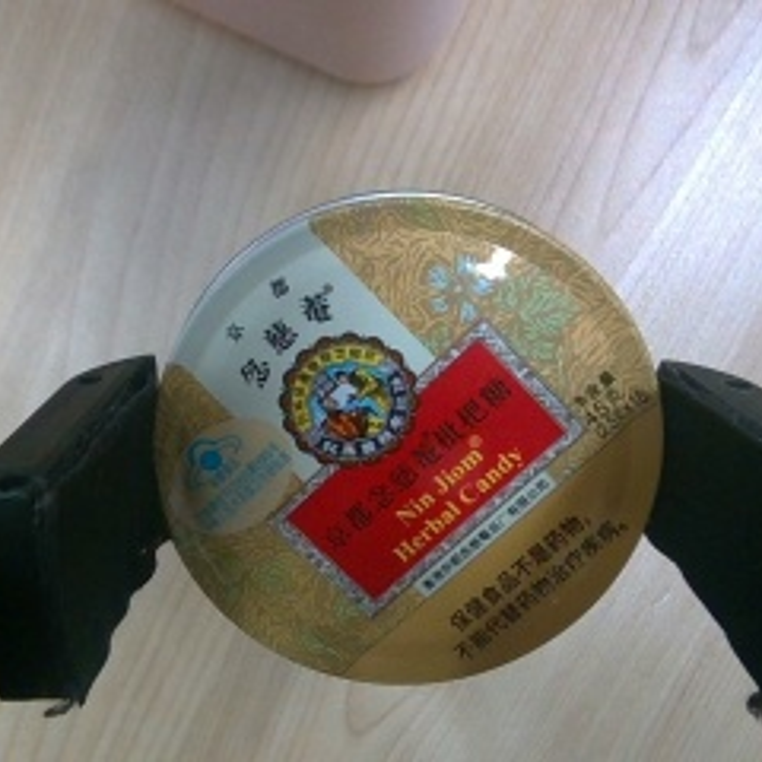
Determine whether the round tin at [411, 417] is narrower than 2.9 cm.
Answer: No
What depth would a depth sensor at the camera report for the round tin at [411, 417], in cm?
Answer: 8.6 cm
